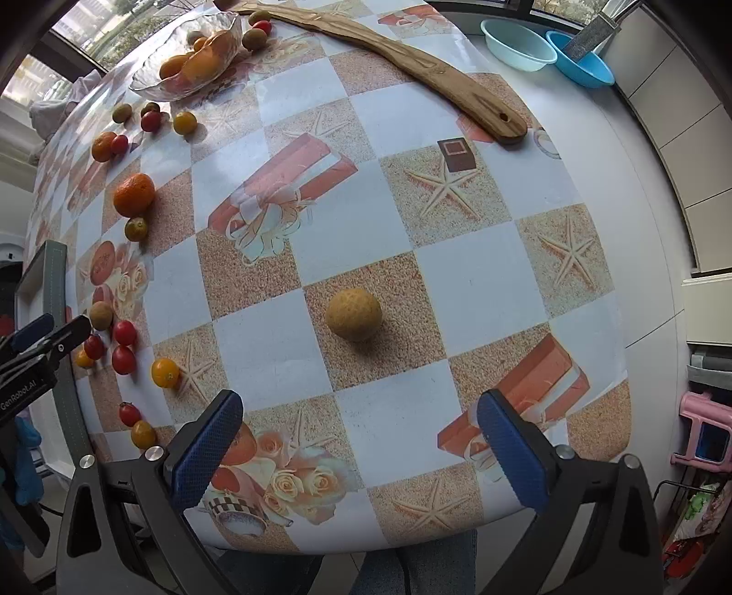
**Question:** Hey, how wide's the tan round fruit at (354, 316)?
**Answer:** roughly 1.0in

